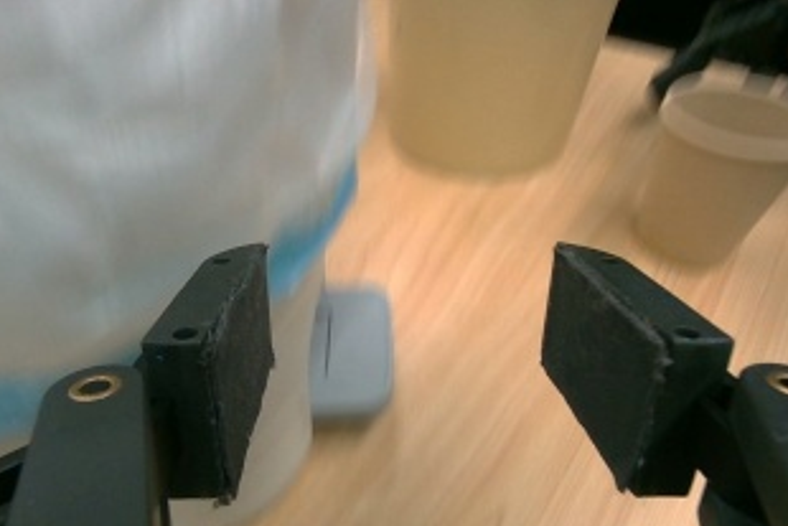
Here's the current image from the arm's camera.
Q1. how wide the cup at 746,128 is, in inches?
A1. 2.9in

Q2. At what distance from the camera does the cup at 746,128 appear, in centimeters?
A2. 29.9cm

